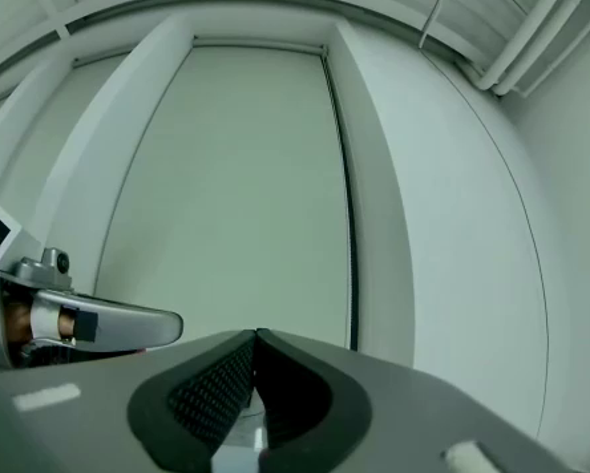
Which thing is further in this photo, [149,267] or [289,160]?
[289,160]

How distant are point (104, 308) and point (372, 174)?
0.568 metres

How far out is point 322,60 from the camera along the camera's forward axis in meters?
0.836

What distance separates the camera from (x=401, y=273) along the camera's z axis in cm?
38.2

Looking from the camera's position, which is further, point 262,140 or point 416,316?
point 262,140

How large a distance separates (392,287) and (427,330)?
108 mm

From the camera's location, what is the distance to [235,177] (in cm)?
54.1

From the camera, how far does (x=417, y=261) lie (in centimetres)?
36.2

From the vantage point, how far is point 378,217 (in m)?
0.481

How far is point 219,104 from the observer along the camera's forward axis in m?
0.615

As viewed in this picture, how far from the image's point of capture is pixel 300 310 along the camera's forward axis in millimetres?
477

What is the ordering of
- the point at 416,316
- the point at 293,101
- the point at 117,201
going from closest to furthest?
1. the point at 416,316
2. the point at 117,201
3. the point at 293,101

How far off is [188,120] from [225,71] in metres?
0.340

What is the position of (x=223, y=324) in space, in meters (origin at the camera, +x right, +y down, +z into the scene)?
(-0.160, 0.208, 0.425)

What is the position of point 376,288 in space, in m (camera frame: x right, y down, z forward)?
(0.194, 0.122, 0.460)

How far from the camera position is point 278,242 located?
51.3 cm

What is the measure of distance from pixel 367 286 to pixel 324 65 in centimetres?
100.9

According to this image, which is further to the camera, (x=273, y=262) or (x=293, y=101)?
(x=293, y=101)

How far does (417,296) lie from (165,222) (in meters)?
0.596

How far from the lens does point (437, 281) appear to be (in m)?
0.360

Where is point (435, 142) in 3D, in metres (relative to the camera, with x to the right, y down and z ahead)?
(0.401, -0.258, 0.494)

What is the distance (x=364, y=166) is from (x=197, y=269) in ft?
1.720

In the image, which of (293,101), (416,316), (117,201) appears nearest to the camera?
(416,316)
